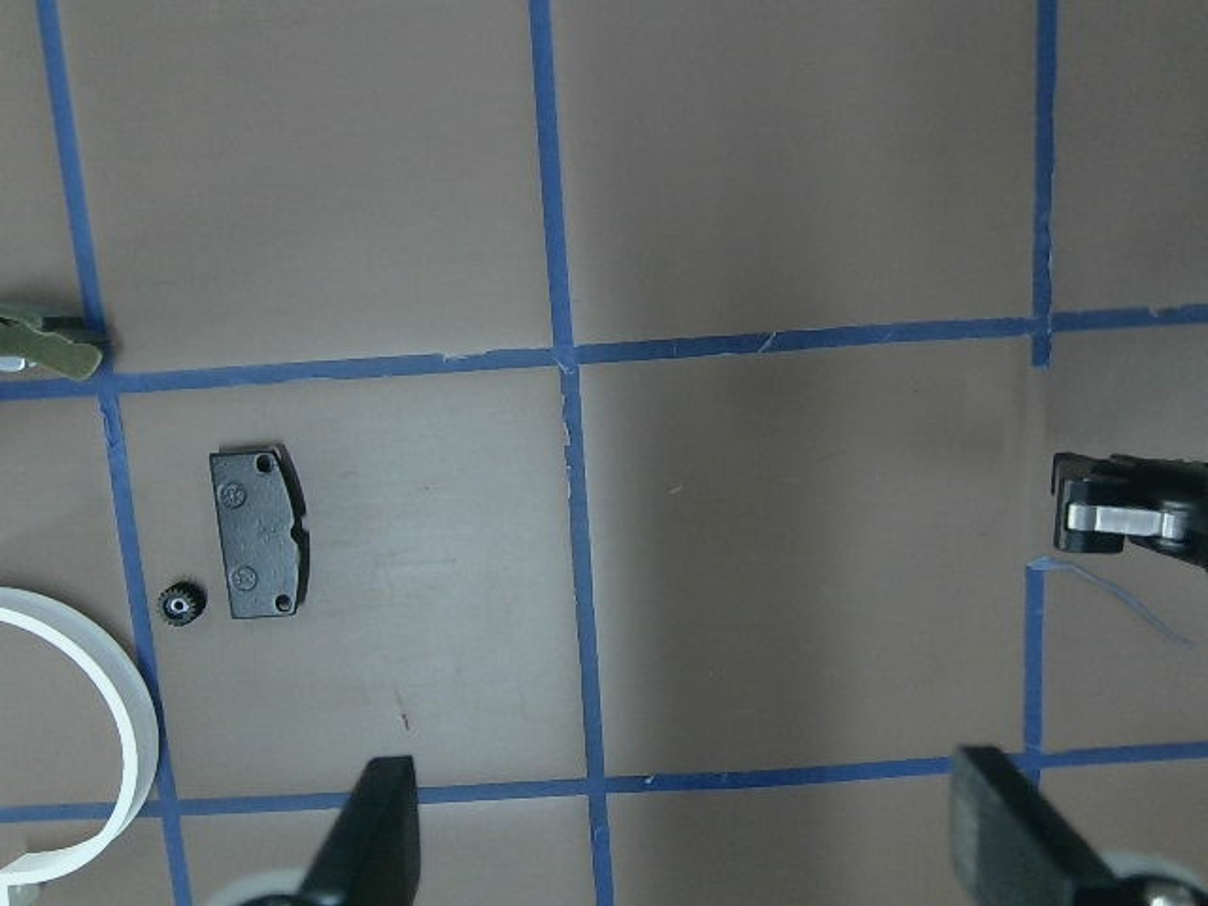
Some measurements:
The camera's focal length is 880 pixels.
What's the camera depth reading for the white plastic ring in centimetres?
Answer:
45.8
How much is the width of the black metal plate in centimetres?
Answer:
4.4
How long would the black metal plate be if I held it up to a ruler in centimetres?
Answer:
8.9
